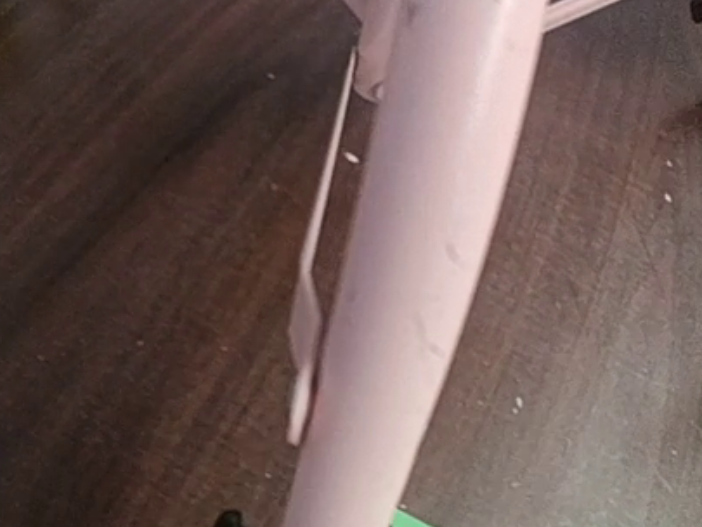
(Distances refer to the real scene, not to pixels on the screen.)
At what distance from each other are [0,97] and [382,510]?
0.24 metres

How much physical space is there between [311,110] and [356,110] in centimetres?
1.9

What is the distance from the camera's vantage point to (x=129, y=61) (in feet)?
0.77

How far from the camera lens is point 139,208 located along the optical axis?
0.676 feet

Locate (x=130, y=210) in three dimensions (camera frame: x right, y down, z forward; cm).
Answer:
(-8.2, -1.9, 20.6)

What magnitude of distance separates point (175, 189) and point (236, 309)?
5.4 centimetres

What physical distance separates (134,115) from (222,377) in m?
0.12

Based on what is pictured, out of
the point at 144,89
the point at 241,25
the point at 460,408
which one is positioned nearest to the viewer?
the point at 460,408

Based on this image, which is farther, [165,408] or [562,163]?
[562,163]

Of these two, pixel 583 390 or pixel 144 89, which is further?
pixel 144 89

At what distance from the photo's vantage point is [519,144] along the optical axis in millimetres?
245

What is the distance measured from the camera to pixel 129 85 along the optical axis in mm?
230

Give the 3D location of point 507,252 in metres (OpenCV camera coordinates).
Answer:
(0.060, -0.004, 0.221)

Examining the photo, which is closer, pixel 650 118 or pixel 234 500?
pixel 234 500

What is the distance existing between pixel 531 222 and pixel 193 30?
6.78 inches

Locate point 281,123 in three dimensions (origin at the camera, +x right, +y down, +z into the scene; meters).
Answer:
(-0.028, -0.057, 0.231)

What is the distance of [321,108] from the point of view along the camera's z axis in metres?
0.24

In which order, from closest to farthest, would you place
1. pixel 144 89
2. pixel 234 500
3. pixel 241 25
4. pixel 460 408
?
pixel 234 500, pixel 460 408, pixel 144 89, pixel 241 25

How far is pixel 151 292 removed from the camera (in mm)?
194

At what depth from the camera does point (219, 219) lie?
20.9 centimetres

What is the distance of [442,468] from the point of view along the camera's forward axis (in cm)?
18.3

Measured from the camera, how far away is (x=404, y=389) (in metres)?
0.05

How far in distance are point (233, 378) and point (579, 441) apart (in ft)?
0.41
